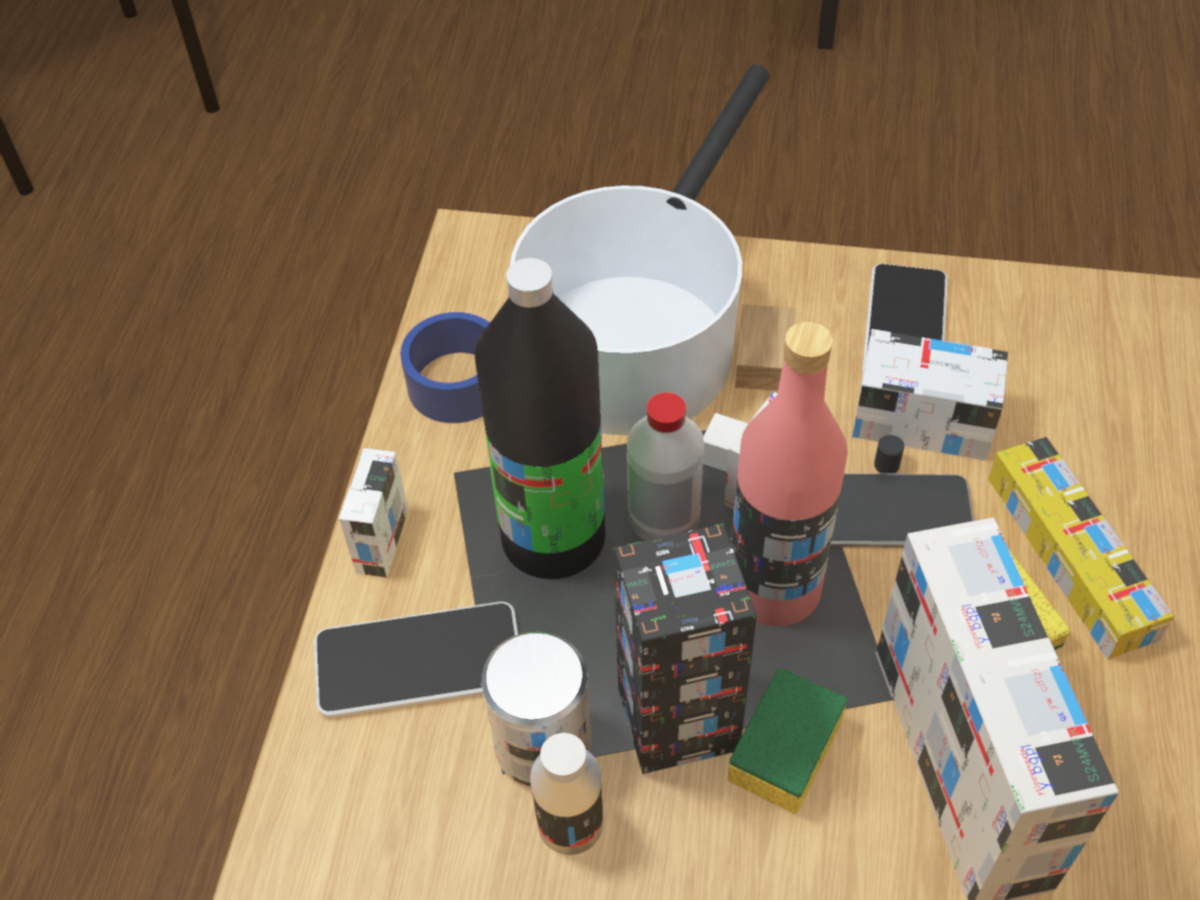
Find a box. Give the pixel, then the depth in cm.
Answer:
(990,715), 88.4 cm

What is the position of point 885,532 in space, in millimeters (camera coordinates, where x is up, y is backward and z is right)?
(-68, -1163, 237)

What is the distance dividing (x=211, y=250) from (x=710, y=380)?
1.501m

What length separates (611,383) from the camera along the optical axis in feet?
3.888

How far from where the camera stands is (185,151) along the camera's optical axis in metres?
2.641

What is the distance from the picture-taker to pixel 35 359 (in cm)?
233.4

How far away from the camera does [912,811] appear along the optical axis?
102.7 cm

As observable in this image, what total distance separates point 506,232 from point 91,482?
1074mm

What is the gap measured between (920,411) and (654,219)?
30.4cm

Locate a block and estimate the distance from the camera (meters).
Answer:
[762,346], 1.261 meters

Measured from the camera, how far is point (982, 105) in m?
2.664

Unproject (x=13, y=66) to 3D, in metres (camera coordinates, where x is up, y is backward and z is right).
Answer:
(0.768, -2.810, -1.174)

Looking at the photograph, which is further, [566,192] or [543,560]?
[566,192]

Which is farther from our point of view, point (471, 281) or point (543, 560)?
point (471, 281)

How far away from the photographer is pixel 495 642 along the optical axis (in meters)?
1.110

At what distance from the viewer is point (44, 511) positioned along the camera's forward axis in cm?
214.5

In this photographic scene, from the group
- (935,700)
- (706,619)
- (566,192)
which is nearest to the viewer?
(706,619)

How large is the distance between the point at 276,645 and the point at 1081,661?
1.231 meters

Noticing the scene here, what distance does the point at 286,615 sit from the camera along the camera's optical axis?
6.638 ft
